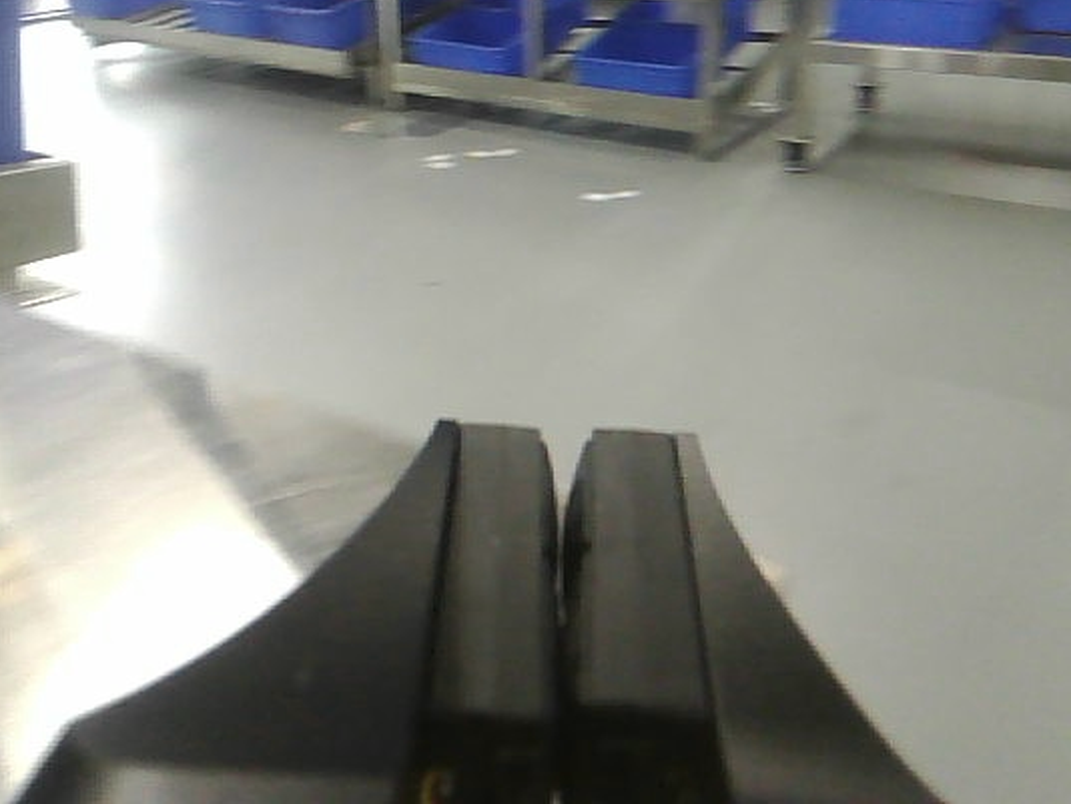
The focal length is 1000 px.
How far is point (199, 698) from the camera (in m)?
0.07
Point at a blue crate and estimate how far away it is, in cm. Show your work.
Location: (945, 3)
Edges: (835, 3), (1005, 3)
Span in pixels = 1005 - 835 = 170 px
Physical span ≈ 42.7 cm
Distance = focal length × physical span / span in pixels = 1000 × 42.7 / 170 = 251.2 cm
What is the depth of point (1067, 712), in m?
1.16
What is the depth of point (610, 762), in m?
0.07
